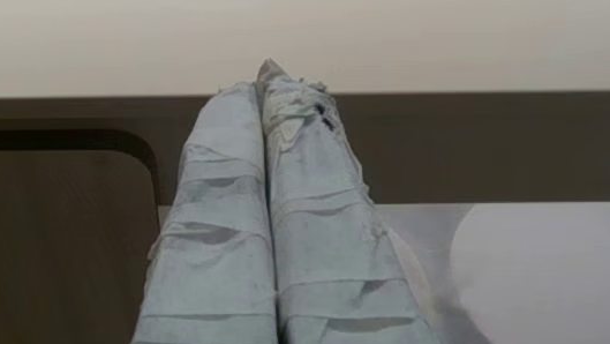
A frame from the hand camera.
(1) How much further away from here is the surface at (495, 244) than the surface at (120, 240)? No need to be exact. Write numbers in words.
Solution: three hundred sixty-nine millimetres
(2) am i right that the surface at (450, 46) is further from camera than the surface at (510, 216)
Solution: no
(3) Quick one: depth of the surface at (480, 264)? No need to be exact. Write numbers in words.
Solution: seven hundred ninety-two millimetres
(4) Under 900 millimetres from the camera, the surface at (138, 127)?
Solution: yes
